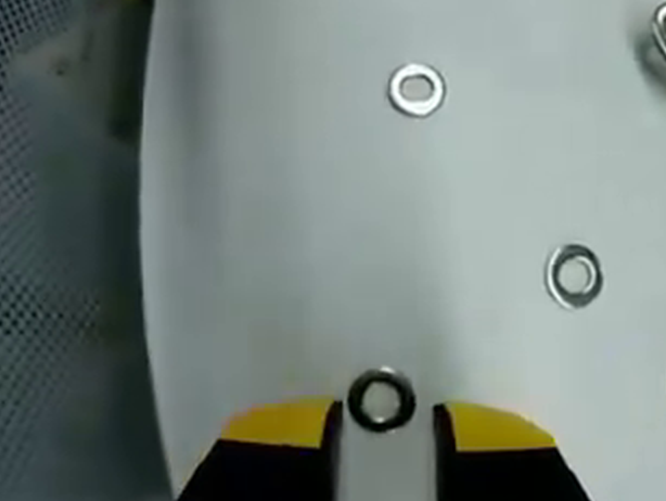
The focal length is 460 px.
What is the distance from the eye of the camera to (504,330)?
12.7cm

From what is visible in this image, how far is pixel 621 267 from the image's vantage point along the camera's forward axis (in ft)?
0.408

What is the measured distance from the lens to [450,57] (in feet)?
0.471

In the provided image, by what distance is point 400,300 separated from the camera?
132mm

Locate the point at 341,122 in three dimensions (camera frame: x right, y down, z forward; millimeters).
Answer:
(3, -41, 144)

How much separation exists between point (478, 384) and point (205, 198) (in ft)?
0.337

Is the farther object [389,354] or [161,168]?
[161,168]

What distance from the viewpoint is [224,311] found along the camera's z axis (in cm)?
13.9

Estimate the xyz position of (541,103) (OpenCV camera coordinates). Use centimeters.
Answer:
(6.9, -4.8, 13.7)

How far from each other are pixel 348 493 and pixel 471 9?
169 mm

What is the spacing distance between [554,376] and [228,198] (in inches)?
4.52

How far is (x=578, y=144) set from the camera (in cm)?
13.3

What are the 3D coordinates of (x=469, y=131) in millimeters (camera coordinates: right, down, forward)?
(43, -38, 138)

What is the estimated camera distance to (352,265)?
136mm

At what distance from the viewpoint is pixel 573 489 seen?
65mm

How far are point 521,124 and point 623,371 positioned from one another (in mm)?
87

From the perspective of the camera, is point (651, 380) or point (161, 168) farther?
point (161, 168)

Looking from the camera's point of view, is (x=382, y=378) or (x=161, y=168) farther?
(x=161, y=168)

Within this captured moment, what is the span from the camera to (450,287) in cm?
13.1

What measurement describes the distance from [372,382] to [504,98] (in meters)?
0.100

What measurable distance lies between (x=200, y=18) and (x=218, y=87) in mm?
36
